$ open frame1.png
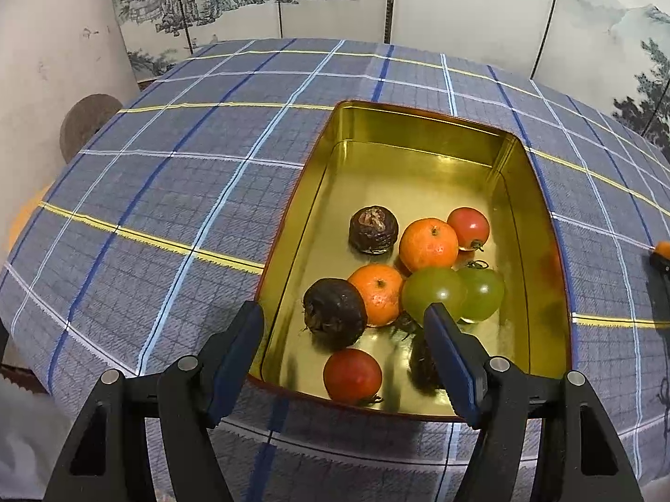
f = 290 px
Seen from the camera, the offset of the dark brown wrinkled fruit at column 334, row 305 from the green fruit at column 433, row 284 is 5.1 cm left, 0.9 cm down and 0.2 cm back.
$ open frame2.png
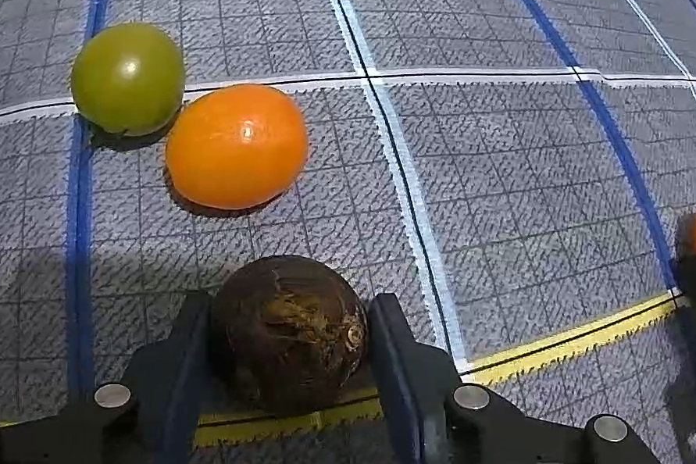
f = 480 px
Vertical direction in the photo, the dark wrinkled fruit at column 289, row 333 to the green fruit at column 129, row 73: up.
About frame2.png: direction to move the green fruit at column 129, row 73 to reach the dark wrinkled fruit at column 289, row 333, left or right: right
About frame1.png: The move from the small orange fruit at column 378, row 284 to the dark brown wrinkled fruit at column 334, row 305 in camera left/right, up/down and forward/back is 2.4 cm left, 0.7 cm down and 1.7 cm back.
